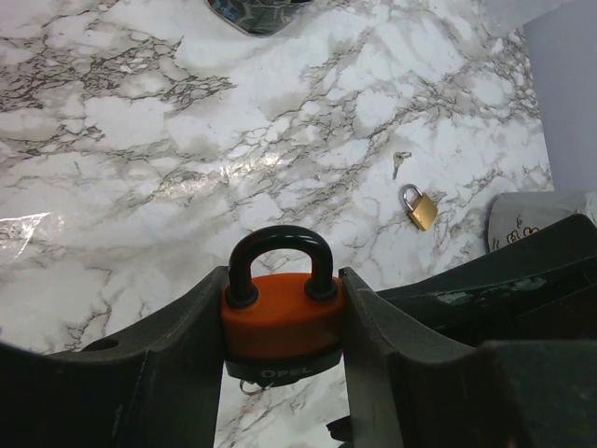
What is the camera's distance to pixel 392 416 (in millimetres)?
63

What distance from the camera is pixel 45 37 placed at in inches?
10.22

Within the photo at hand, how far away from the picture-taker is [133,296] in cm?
28.3

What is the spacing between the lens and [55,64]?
0.262 metres

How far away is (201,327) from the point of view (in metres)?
0.099

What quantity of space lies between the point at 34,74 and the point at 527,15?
0.610 meters

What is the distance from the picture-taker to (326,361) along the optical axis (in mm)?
122

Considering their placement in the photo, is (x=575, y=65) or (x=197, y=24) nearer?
(x=197, y=24)

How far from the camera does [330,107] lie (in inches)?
15.39

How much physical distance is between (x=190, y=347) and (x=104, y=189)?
229mm

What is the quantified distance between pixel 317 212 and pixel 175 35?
0.204 m

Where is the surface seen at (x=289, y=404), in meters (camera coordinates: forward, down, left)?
(0.351, 0.170, 0.011)

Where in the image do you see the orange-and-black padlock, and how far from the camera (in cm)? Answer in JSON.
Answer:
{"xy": [281, 322], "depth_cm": 11.3}

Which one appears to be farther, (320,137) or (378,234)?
(378,234)

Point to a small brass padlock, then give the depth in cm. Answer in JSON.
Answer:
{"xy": [420, 208], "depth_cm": 44.0}

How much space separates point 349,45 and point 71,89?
0.284 meters

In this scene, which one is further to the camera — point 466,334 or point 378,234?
point 378,234

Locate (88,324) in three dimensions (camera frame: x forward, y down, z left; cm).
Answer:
(26.7, 7.1, 15.7)

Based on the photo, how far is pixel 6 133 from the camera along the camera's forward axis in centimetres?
24.6
